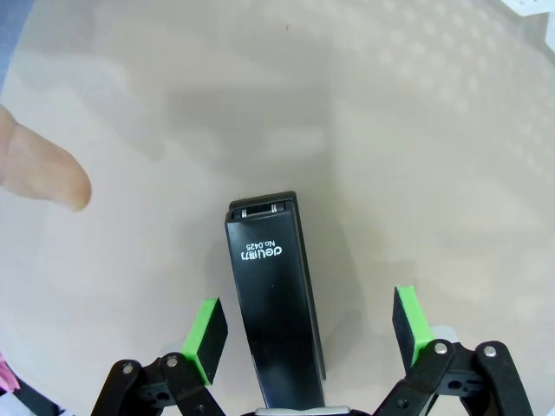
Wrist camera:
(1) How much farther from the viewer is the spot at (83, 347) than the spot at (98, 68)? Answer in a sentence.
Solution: Taking the spot at (98, 68) as the reference, the spot at (83, 347) is farther away by 1.9 in.
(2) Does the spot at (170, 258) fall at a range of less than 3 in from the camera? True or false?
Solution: false
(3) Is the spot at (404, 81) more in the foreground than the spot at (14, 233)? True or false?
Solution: true
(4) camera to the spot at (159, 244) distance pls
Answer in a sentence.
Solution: Measured from the camera, the spot at (159, 244) is 6.4 in away.
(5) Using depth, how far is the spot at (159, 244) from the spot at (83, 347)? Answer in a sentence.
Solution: As the crow flies, the spot at (159, 244) to the spot at (83, 347) is 4.6 in.
